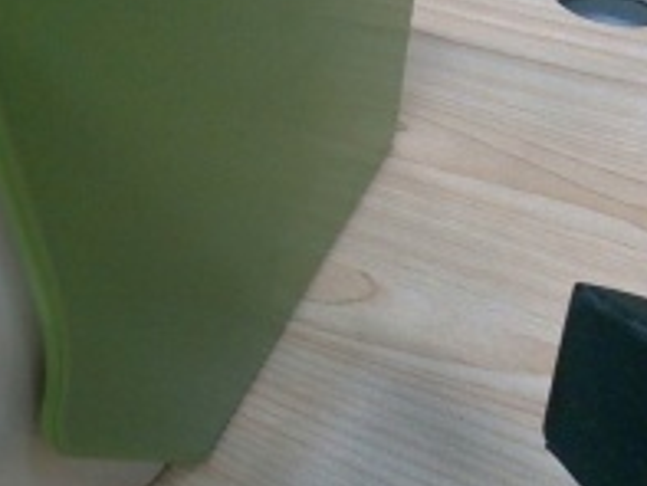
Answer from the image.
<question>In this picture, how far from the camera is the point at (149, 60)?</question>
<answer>~0.09 m</answer>
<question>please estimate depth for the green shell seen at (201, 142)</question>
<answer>~0.11 m</answer>
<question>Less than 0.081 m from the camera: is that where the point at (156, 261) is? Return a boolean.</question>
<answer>False</answer>
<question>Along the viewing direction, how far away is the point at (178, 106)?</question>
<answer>~0.10 m</answer>
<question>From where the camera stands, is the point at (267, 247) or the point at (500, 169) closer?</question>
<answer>The point at (267, 247)</answer>
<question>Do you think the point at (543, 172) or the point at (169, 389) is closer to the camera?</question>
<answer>The point at (169, 389)</answer>
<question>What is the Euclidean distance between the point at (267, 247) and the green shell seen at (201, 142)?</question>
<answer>~0.05 m</answer>
